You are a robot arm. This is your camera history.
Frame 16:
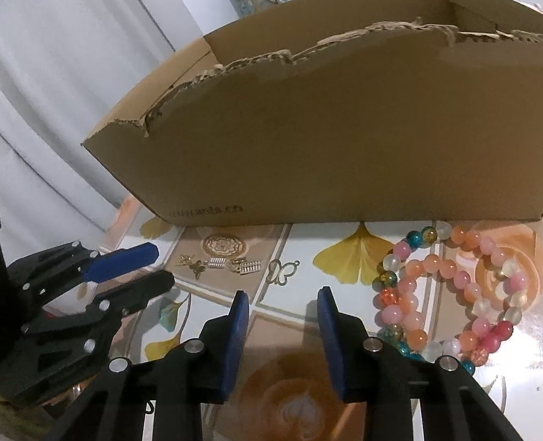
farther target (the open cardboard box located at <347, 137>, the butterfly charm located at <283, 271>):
The butterfly charm
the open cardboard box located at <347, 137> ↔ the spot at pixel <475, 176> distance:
6.5 cm
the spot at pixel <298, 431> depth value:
9.4 cm
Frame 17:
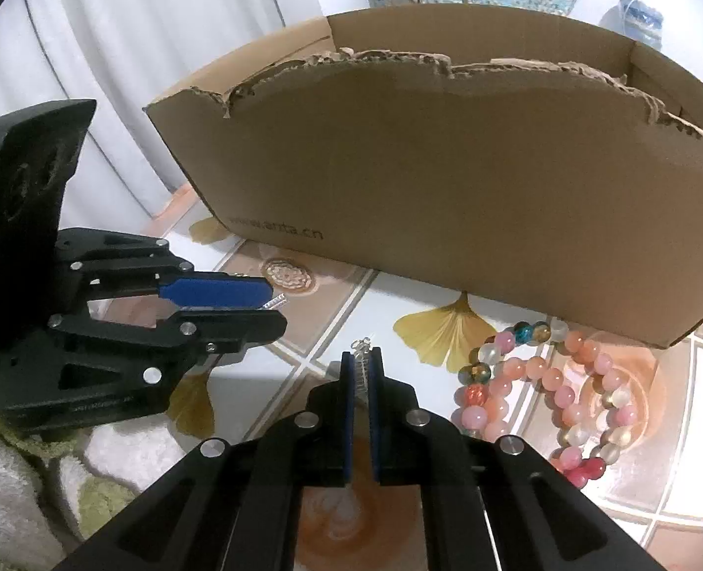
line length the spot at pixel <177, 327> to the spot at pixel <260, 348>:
5.1 cm
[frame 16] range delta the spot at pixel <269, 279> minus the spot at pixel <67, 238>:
-79.0 cm
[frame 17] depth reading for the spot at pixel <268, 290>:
16.1 cm
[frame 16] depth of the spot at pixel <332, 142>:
10.4 cm
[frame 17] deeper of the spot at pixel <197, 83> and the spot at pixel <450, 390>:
The spot at pixel <197, 83>
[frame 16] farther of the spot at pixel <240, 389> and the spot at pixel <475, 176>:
The spot at pixel <240, 389>
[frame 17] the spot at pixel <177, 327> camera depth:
10.6 cm
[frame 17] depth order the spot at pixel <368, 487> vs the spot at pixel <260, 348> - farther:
The spot at pixel <260, 348>
